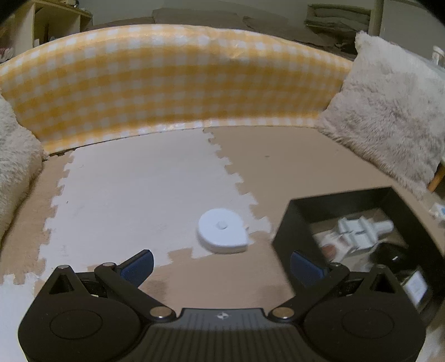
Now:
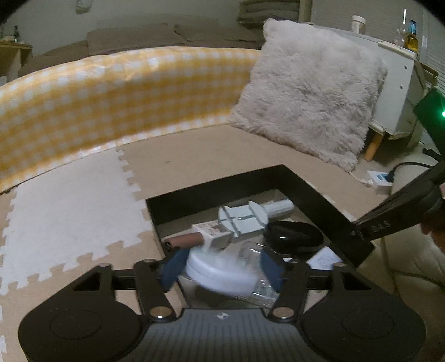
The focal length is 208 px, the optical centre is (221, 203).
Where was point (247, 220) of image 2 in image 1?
[361, 236]
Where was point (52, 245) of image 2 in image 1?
[128, 230]
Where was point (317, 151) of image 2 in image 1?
[397, 175]
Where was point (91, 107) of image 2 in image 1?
[185, 78]
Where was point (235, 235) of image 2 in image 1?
[353, 250]
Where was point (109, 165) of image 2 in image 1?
[197, 146]
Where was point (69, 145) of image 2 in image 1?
[149, 115]
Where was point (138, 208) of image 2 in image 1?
[246, 204]
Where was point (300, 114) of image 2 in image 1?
[389, 135]
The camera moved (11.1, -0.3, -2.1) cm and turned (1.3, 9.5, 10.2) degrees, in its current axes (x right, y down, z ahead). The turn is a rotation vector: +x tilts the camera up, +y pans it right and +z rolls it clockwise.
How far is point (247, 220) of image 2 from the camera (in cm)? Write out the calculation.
Match in image 1: (361, 236)
Lens distortion: too large to triangulate
Depth by eye ≈ 27.0 cm
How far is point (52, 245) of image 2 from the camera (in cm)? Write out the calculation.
Match in image 1: (128, 230)
Lens distortion: too large to triangulate
Depth by eye ≈ 22.2 cm
